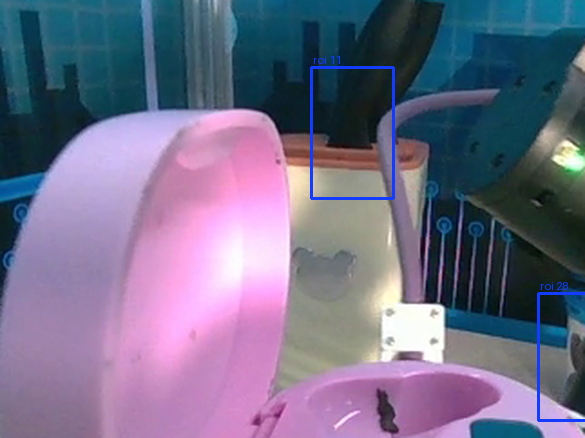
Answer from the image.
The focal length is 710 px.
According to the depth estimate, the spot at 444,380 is 3.4 inches from the camera.
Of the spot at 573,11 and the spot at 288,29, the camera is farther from the spot at 288,29.
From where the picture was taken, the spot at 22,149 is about 26.5 inches away.
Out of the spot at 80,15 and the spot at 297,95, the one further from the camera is the spot at 297,95.
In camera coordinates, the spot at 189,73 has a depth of 33.6 inches.
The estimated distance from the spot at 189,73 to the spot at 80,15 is 6.4 inches.
